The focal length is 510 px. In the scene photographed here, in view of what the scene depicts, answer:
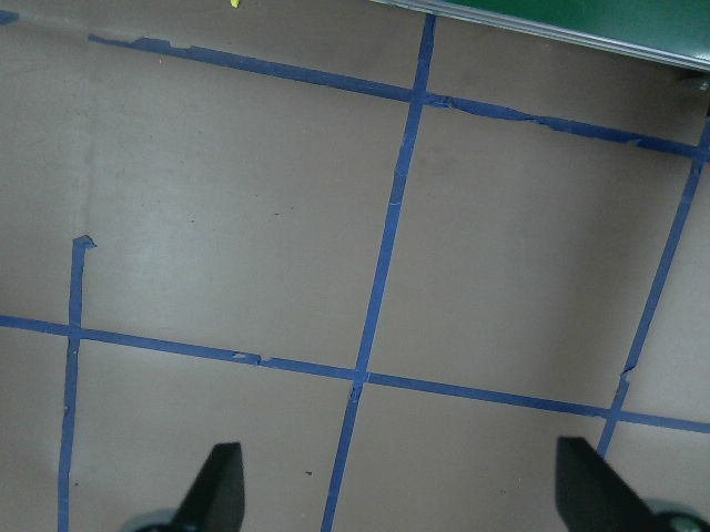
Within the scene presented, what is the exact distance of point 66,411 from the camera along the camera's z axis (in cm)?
45.6

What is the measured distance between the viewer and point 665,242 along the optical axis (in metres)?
0.439

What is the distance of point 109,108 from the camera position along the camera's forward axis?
396 millimetres

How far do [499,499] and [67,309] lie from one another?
1.413 feet

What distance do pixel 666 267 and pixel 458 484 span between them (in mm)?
273

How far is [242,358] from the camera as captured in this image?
1.475 ft

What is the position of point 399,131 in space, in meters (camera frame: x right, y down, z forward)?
(0.032, -0.107, 0.409)

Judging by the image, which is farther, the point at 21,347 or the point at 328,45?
the point at 21,347

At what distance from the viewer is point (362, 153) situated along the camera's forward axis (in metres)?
0.412

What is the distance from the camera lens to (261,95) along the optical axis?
0.398 metres

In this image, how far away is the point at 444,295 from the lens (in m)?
0.443

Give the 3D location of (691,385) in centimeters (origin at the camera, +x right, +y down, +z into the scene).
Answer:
(30.7, 11.1, 47.2)

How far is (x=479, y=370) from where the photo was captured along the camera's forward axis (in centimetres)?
46.1

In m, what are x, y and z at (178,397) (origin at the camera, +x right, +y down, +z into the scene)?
(-0.161, 0.118, 0.456)

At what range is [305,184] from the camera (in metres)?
0.416

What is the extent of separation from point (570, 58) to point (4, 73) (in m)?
0.435

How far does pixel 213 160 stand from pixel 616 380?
403 millimetres

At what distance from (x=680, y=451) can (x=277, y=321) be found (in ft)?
1.320

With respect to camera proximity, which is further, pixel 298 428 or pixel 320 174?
pixel 298 428

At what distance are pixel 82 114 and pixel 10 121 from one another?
0.056 metres

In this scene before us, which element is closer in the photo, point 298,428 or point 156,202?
point 156,202
